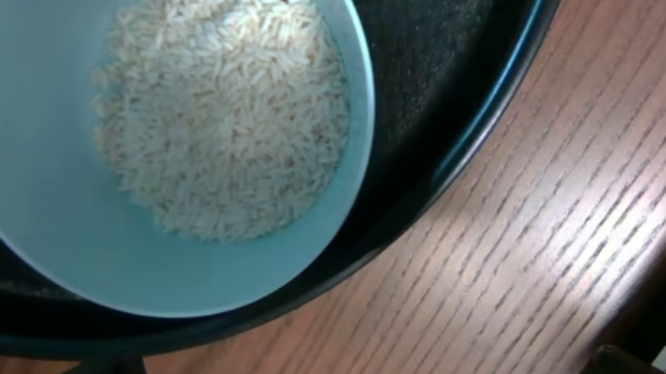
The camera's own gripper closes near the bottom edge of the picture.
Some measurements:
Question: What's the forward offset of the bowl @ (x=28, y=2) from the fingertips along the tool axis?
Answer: 76 millimeters along the approach axis.

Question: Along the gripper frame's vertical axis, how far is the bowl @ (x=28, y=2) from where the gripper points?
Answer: The up/down offset of the bowl @ (x=28, y=2) from the tool axis, in the end effector's frame, is 66 millimeters up.

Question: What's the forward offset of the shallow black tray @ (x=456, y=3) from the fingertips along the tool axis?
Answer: 97 millimeters along the approach axis.

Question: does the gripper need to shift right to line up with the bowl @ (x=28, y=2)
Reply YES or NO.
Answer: NO.

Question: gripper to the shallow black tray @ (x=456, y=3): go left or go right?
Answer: For the shallow black tray @ (x=456, y=3), it's right.

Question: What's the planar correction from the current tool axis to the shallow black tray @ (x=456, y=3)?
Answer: Move 30 millimeters to the right and 65 millimeters up.

